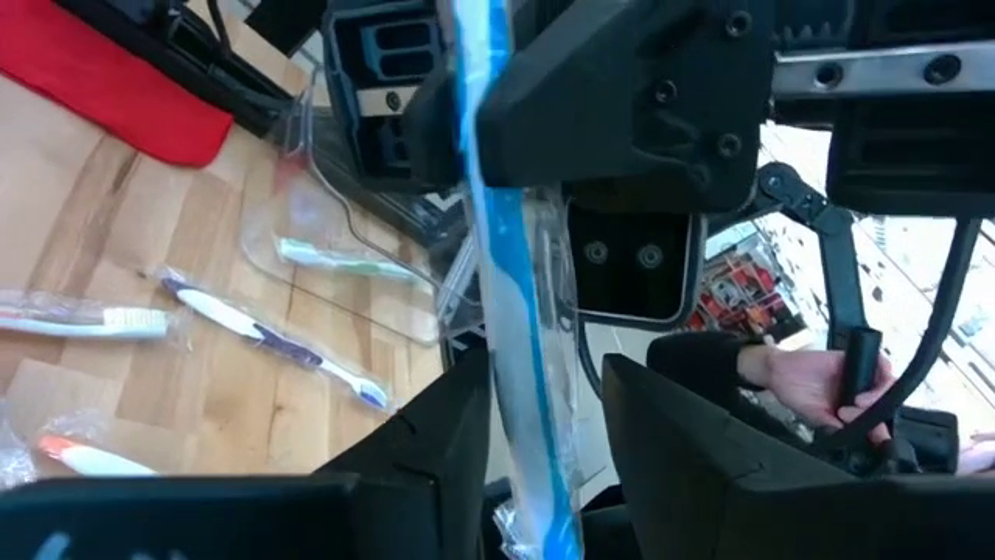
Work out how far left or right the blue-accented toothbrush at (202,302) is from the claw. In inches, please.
left: 8.1

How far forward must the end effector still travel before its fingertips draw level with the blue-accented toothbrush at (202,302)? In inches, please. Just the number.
8.1

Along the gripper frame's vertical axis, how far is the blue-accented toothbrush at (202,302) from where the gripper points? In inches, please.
down: 2.7

